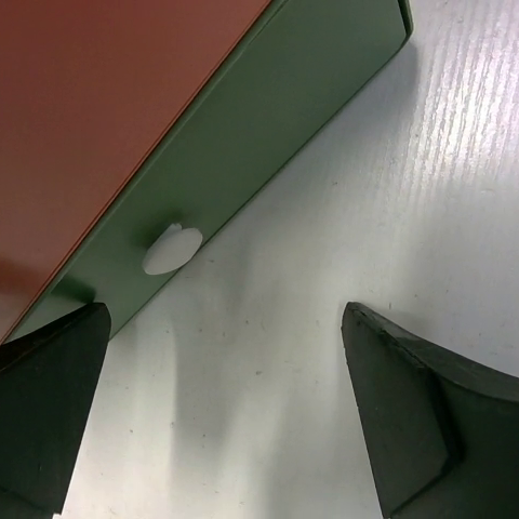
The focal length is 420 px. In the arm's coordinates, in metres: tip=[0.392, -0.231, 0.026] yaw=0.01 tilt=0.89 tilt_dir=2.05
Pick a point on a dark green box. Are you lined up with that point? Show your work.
Dark green box: at (302, 97)
Spot straight below the gripper: (253, 300)
Error right in the picture ≈ 0.032 m
Error up in the picture ≈ 0.068 m
Picture right, in the arm's axes = (cos(yaw), sin(yaw)) = (cos(0.01), sin(0.01)) = (1.000, 0.010)
Picture up, in the arm's axes = (-sin(yaw), cos(yaw)) = (-0.010, 1.000)
Move = error right × picture right + error up × picture up = 0.032 × (1.000, 0.010) + 0.068 × (-0.010, 1.000) = (0.031, 0.068) m
New position = tip + move = (0.392, -0.231) + (0.031, 0.068) = (0.423, -0.163) m
Distance to move = √(0.031² + 0.068²) = 0.075 m
Lined up (within 0.02 m)? 0.075 ≥ 0.02, so no
